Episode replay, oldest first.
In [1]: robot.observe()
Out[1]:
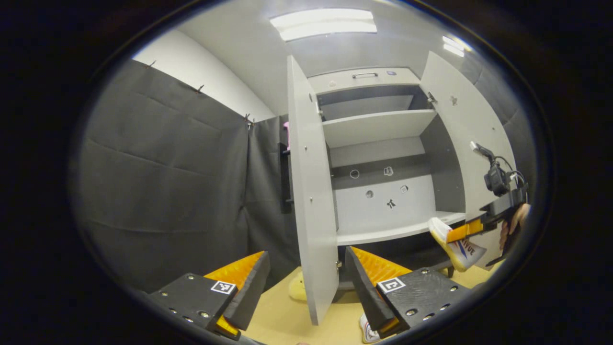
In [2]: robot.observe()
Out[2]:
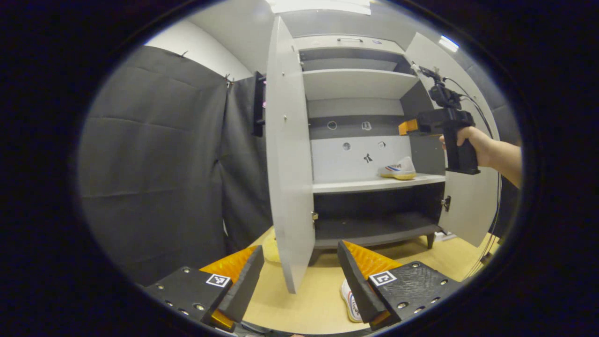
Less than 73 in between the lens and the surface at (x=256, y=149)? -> yes
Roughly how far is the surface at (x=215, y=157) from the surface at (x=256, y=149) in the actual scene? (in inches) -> 10.9
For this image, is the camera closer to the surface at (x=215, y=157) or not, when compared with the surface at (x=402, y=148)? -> no
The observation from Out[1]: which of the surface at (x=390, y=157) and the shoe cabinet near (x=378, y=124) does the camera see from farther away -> surface at (x=390, y=157)
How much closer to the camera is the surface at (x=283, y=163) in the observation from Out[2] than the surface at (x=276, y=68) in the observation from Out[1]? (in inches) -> 57.8
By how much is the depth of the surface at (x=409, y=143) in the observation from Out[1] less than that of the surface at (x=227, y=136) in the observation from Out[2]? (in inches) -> 6.4
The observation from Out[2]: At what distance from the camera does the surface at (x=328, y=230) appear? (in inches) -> 19.9
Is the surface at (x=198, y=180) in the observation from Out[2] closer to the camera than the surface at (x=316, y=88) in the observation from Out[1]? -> no
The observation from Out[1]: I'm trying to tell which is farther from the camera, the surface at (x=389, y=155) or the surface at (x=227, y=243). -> surface at (x=227, y=243)
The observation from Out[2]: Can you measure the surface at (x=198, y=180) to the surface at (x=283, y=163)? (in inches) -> 31.7
